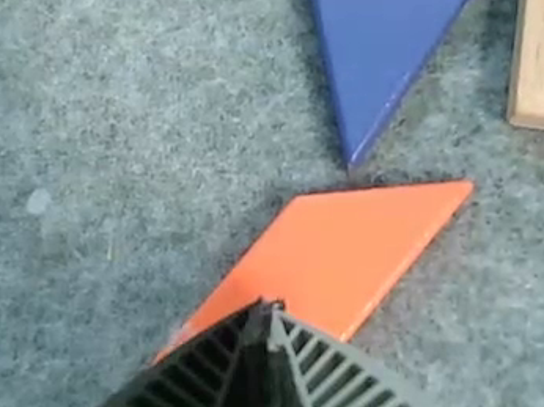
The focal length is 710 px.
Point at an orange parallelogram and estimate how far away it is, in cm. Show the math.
Pixel: (348, 253)
Edges: (266, 229), (367, 316)
Size in the image = sqrt((367 - 266)^2 + (316 - 229)^2) = 133 px
True size ≈ 2.5 cm
Depth = focal length * true size / size in the image = 710 * 2.5 / 133 = 13.3 cm
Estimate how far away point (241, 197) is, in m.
0.14
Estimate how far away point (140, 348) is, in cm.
14.2
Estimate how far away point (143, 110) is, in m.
0.15
